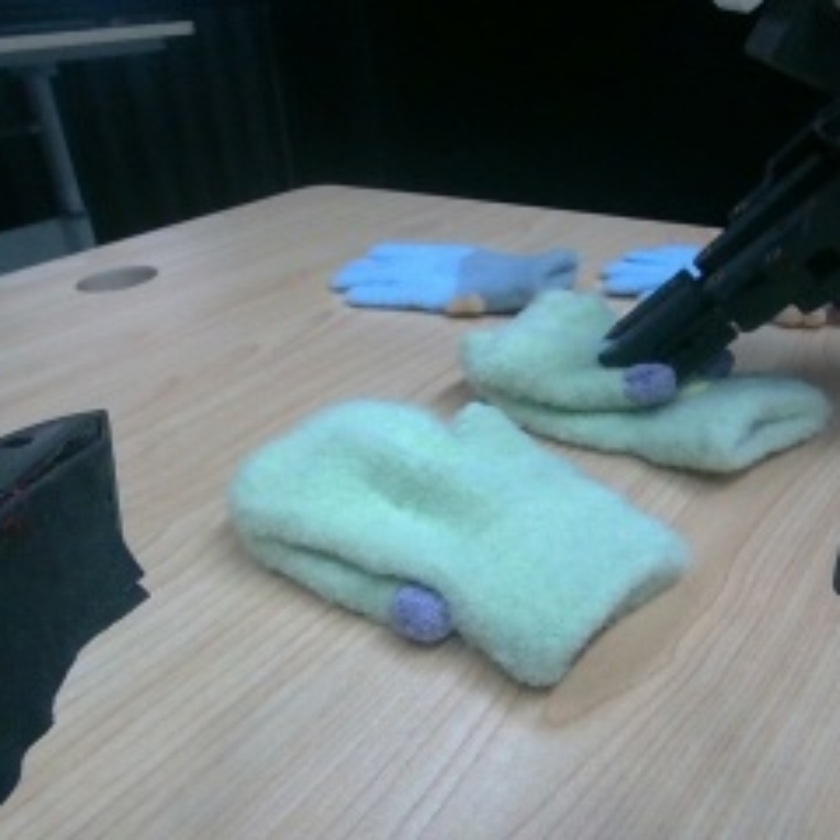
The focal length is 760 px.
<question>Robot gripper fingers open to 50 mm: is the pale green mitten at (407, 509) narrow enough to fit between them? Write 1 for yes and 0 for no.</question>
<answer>0</answer>
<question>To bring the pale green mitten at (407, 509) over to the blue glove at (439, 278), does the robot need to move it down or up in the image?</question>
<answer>up</answer>
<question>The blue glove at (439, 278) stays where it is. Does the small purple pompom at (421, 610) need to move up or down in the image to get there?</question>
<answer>up</answer>
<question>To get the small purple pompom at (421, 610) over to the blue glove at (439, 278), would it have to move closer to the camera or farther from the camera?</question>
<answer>farther</answer>
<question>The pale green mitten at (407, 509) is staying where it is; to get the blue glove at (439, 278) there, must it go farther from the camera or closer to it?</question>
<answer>closer</answer>
